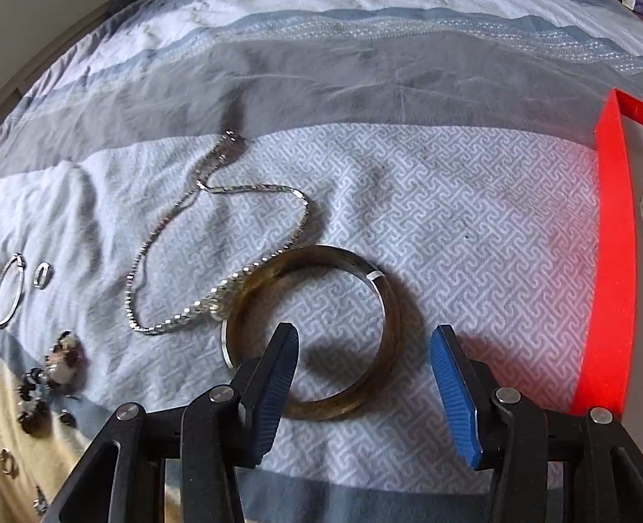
The range from the camera to the spot at 436,341 is 106 mm.
The spot at 374,297 and the spot at 277,402 sit about 62 mm from each other.
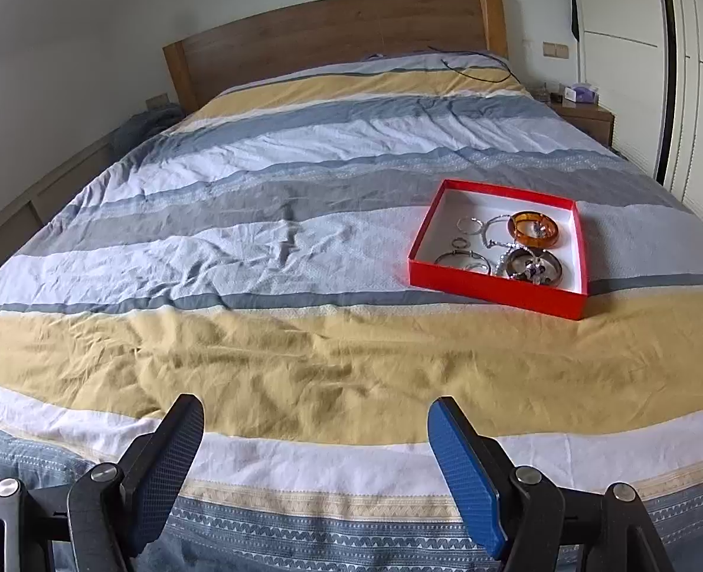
The range from the camera to the red tray near 497,289 is 365 mm.
The red tray near 497,289 and the spot at 364,291 sit about 151 mm from each other.
